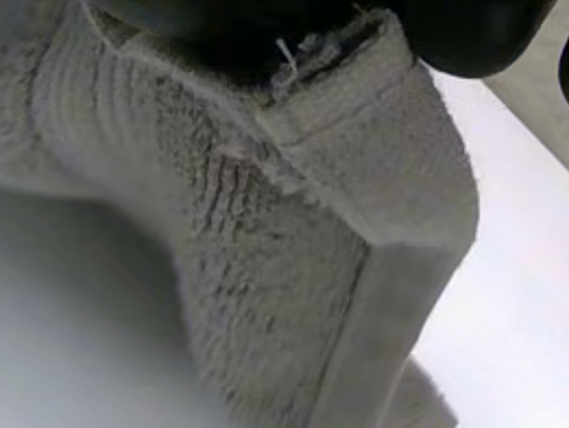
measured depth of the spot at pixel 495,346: 500 mm
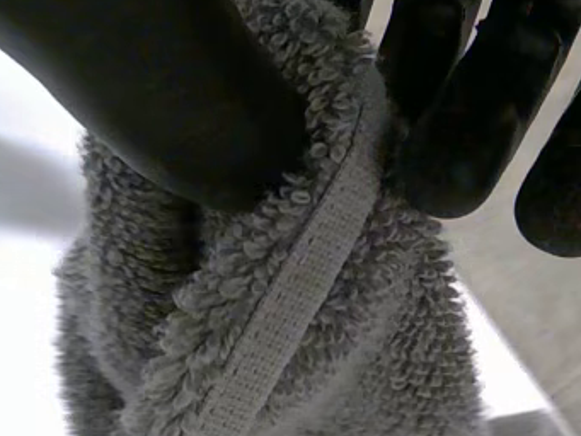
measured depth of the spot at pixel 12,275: 410 mm
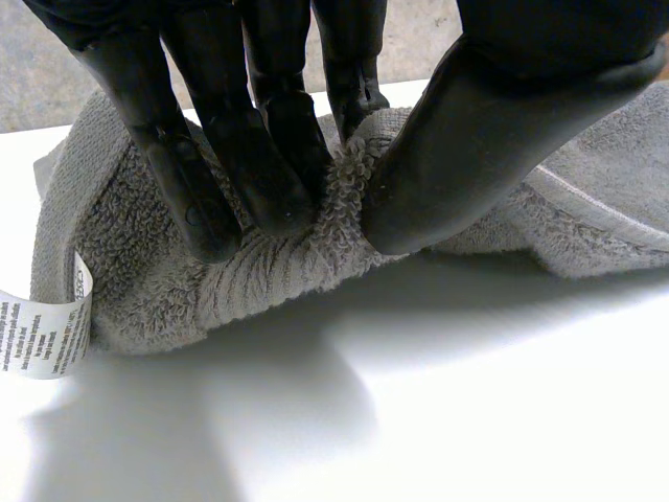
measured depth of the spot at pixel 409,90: 764 mm
